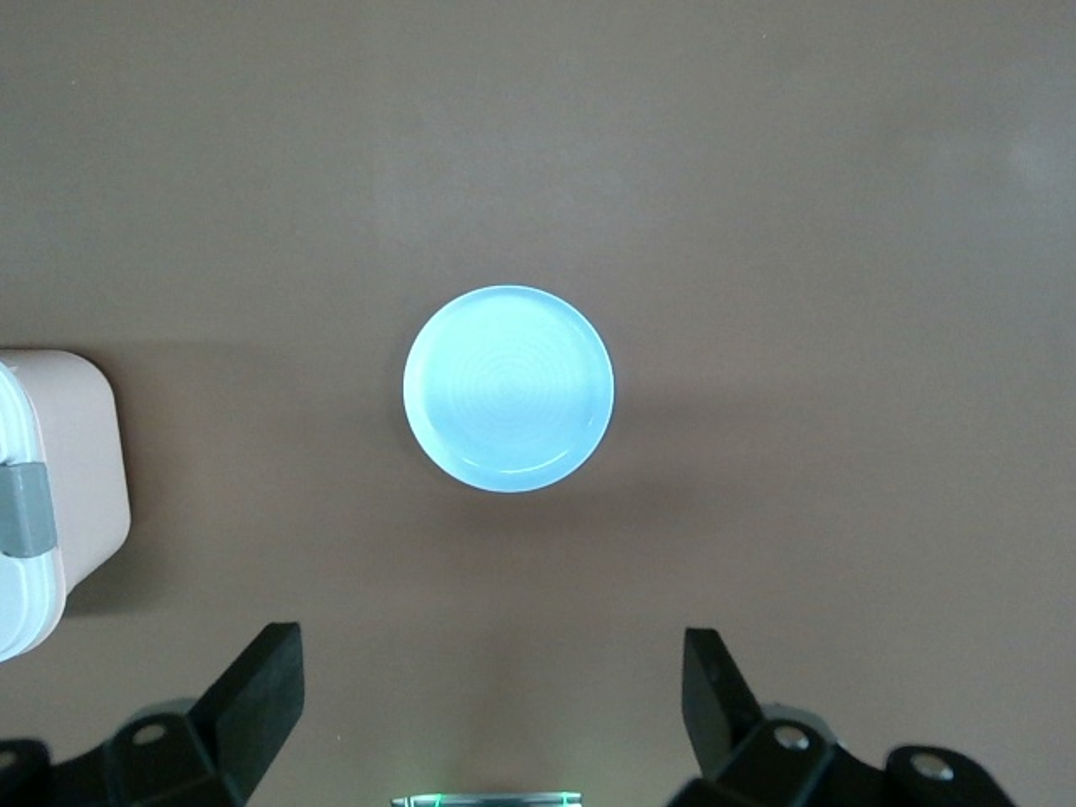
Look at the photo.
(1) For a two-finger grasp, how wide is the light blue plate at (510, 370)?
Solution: 7.2 inches
